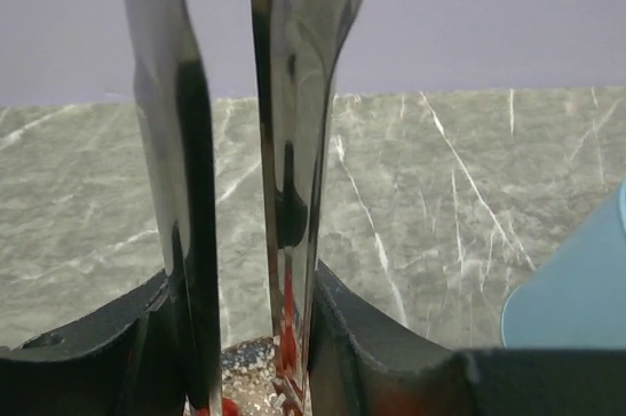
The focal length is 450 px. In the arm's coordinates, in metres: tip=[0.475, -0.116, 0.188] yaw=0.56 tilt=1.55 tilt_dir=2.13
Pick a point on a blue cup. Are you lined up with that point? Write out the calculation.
Blue cup: at (576, 303)
Where the gripper would land if lowered vertically: (261, 398)
Gap right in the image ≈ 0.163 m
Gap up in the image ≈ 0.027 m
Image right, in the arm's axes = (cos(yaw), sin(yaw)) = (cos(0.56), sin(0.56)) = (0.847, 0.531)
Image up, in the arm's axes = (-sin(yaw), cos(yaw)) = (-0.531, 0.847)
Move = gap right · image right + gap up · image up = 0.163 · (0.847, 0.531) + 0.027 · (-0.531, 0.847) = (0.124, 0.109) m
Target = tip + move = (0.475, -0.116) + (0.124, 0.109) = (0.599, -0.007) m
Distance to move = √(0.124² + 0.109²) = 0.165 m
Lined up (within 0.02 m)? 0.165 ≥ 0.02, so no
